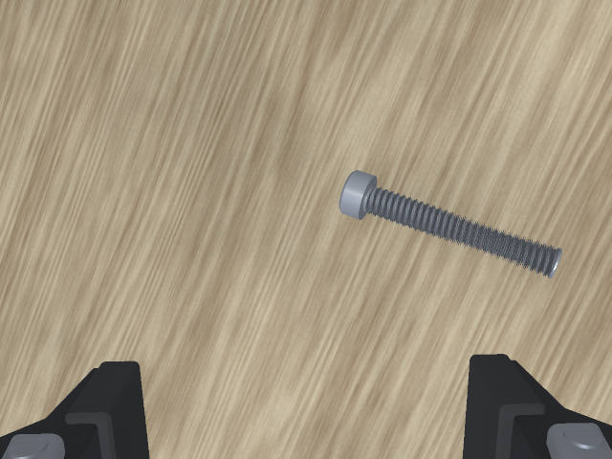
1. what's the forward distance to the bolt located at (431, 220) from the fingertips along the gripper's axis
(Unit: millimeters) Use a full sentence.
For the fingertips to be even with the bolt located at (431, 220), the arm must advance 48 millimeters.
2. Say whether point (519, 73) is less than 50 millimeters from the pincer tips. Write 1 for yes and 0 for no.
0
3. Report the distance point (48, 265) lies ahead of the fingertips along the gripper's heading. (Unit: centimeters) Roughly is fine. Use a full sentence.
Moving straight along its axis, the tool tip reaches the level of point (48, 265) after 9 centimeters.
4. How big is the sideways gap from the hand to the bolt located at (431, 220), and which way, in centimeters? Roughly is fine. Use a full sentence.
The sideways correction needed to align the end effector with the bolt located at (431, 220) is 3 centimeters to the right.
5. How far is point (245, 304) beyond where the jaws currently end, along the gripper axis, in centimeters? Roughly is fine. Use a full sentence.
The approach-axis offset between the TCP and point (245, 304) is 7 centimeters.
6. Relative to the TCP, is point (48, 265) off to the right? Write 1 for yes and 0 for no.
0
